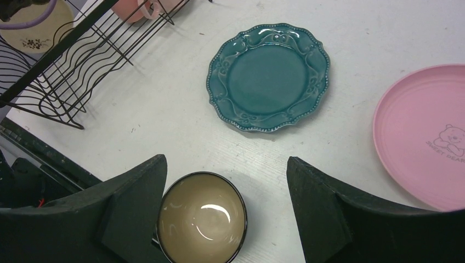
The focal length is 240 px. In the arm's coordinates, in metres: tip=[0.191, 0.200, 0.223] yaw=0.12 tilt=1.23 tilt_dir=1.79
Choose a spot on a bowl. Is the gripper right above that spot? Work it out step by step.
Bowl: at (202, 215)
Going straight down, the gripper lands at: (270, 192)
Offset right in the picture ≈ -0.101 m
Offset up in the picture ≈ -0.031 m
Picture right, in the arm's axes = (cos(yaw), sin(yaw)) = (cos(0.12), sin(0.12)) = (0.993, 0.120)
Picture up, in the arm's axes = (-sin(yaw), cos(yaw)) = (-0.120, 0.993)
Move = offset right * picture right + offset up * picture up = -0.101 * (0.993, 0.120) + (-0.031) * (-0.120, 0.993) = (-0.097, -0.043) m
Goal = tip + move = (0.191, 0.200) + (-0.097, -0.043) = (0.094, 0.157) m
Length of the move = sqrt((-0.097)^2 + (-0.043)^2) = 0.106 m
Lined up (within 0.02 m)? 0.106 >= 0.02, so no
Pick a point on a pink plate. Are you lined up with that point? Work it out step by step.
Pink plate: at (419, 123)
Going straight down, the gripper lands at: (270, 192)
Offset right in the picture ≈ 0.209 m
Offset up in the picture ≈ 0.086 m
Picture right, in the arm's axes = (cos(yaw), sin(yaw)) = (cos(0.12), sin(0.12)) = (0.993, 0.120)
Picture up, in the arm's axes = (-sin(yaw), cos(yaw)) = (-0.120, 0.993)
Move = offset right * picture right + offset up * picture up = 0.209 * (0.993, 0.120) + 0.086 * (-0.120, 0.993) = (0.197, 0.110) m
Goal = tip + move = (0.191, 0.200) + (0.197, 0.110) = (0.388, 0.310) m
Length of the move = sqrt(0.197^2 + 0.110^2) = 0.226 m
Lined up (within 0.02 m)? 0.226 >= 0.02, so no
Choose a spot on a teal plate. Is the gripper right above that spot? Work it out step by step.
Teal plate: at (268, 71)
Going straight down, the gripper lands at: (270, 192)
Offset right in the picture ≈ 0.010 m
Offset up in the picture ≈ 0.200 m
Picture right, in the arm's axes = (cos(yaw), sin(yaw)) = (cos(0.12), sin(0.12)) = (0.993, 0.120)
Picture up, in the arm's axes = (-sin(yaw), cos(yaw)) = (-0.120, 0.993)
Move = offset right * picture right + offset up * picture up = 0.010 * (0.993, 0.120) + 0.200 * (-0.120, 0.993) = (-0.014, 0.200) m
Goal = tip + move = (0.191, 0.200) + (-0.014, 0.200) = (0.177, 0.400) m
Length of the move = sqrt((-0.014)^2 + 0.200^2) = 0.200 m
Lined up (within 0.02 m)? 0.200 >= 0.02, so no
